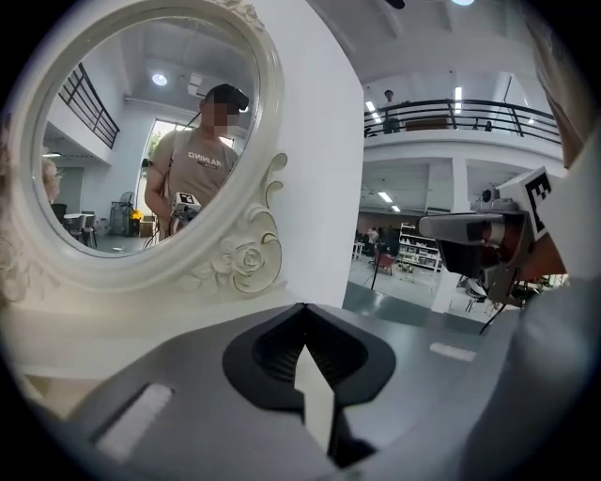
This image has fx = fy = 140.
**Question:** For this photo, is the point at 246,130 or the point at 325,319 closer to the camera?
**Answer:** the point at 325,319

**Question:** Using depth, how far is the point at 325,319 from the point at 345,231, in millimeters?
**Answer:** 641mm

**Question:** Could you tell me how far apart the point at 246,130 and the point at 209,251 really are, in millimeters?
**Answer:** 238mm

